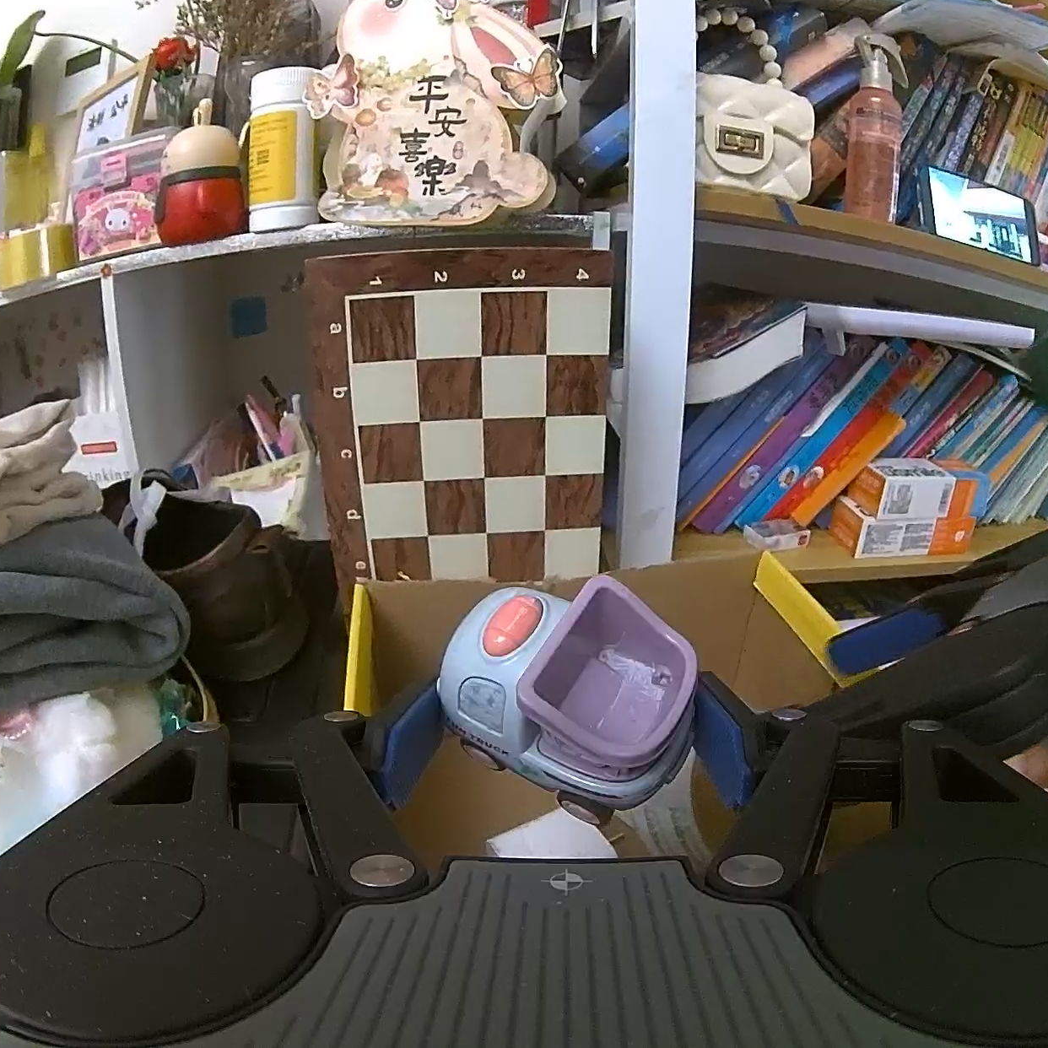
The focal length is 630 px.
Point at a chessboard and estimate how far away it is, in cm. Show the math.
Pixel: (457, 364)
Opposite edges: (314, 419), (604, 412)
Apparent size = sqrt((604 - 314)^2 + (419 - 412)^2) = 290 px
Physical size ≈ 14.4 cm
Distance from the camera = focal length * physical size / apparent size = 630 * 14.4 / 290 = 31.3 cm
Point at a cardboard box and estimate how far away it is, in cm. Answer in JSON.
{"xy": [865, 535], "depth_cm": 51.8}
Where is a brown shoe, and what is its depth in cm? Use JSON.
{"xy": [261, 592], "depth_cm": 32.8}
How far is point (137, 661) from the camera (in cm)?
25.0
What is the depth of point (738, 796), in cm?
9.8
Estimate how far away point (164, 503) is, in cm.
32.5
